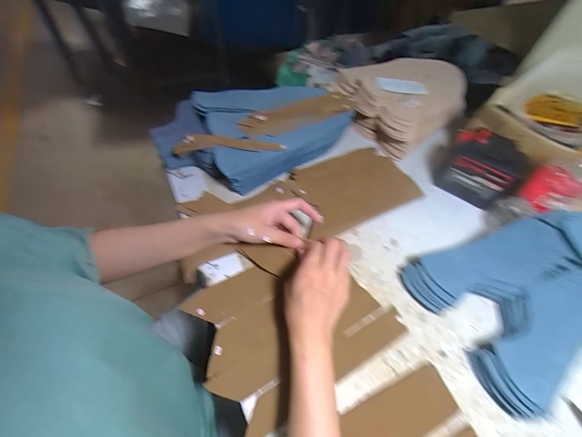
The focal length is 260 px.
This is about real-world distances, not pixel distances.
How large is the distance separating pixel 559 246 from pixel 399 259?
20.0 centimetres

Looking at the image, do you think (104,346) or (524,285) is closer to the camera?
(104,346)

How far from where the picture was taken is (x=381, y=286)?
389 millimetres

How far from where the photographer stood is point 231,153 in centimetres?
43.4

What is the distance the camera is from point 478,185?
0.464 meters

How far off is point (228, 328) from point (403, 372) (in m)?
0.227

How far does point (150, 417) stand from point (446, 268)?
387 millimetres

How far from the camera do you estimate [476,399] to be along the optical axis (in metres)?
0.315

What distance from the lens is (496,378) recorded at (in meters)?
0.310

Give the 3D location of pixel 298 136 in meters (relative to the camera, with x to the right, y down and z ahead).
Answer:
(0.014, -0.148, 0.469)

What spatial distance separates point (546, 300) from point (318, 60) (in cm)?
123.6

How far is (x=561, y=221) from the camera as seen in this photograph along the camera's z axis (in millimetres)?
354

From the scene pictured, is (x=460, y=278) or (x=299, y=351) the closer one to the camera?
(x=299, y=351)

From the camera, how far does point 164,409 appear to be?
24.3 cm

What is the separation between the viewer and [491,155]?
425mm

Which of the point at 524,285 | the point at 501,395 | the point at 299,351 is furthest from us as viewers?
the point at 524,285

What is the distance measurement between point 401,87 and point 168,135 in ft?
1.554

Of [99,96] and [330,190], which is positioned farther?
[99,96]

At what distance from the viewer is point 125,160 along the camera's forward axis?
5.886 ft

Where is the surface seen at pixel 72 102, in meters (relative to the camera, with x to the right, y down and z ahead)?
(-1.748, -0.923, 2.088)

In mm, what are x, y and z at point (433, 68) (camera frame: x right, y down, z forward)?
(330, -347, 606)

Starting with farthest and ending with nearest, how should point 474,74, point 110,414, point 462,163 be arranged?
point 474,74 → point 462,163 → point 110,414

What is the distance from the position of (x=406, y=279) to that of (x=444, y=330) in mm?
81
